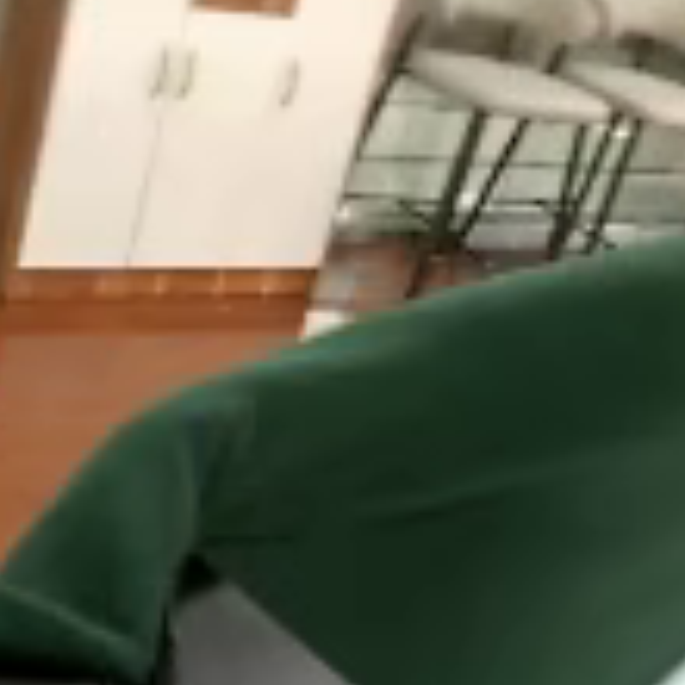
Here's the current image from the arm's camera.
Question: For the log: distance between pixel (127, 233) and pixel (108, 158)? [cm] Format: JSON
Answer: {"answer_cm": 21}

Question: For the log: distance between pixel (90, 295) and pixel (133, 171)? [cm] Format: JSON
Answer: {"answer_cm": 32}

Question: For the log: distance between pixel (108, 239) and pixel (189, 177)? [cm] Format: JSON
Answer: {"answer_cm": 25}

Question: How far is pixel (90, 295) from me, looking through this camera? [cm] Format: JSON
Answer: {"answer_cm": 356}

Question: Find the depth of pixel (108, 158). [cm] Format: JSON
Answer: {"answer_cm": 342}

